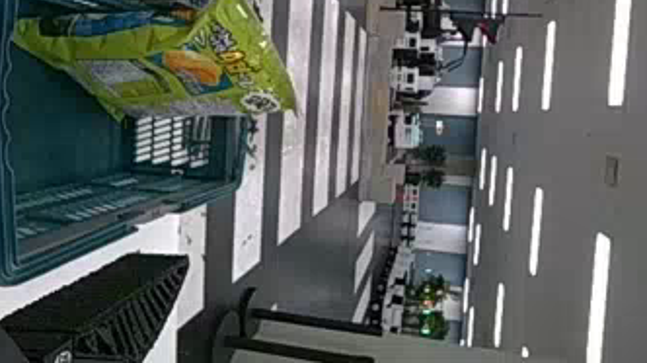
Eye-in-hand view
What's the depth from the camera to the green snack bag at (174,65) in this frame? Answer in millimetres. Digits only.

378

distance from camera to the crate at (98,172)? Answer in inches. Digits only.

19.1

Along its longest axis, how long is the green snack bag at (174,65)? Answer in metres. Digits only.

0.215

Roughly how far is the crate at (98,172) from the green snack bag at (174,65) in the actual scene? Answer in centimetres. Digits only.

20.2

